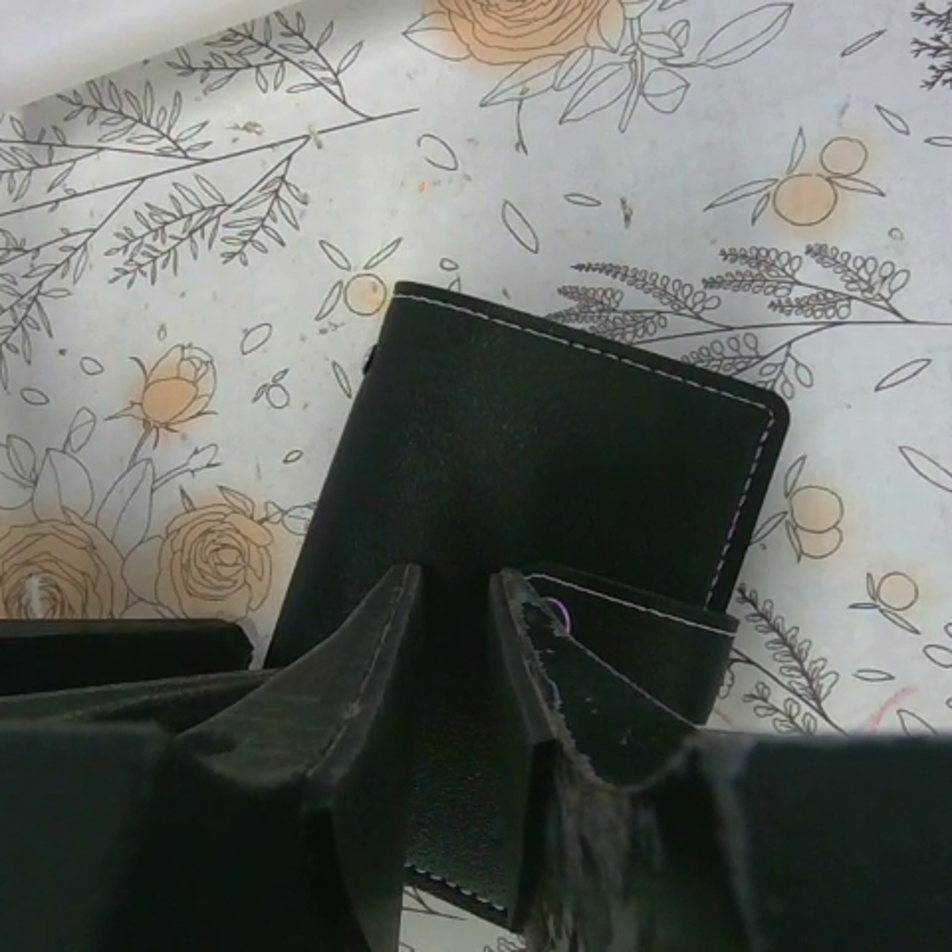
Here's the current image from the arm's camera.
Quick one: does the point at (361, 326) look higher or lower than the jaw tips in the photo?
higher
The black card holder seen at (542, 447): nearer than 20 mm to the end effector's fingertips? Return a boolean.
false
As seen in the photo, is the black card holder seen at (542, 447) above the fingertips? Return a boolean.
true
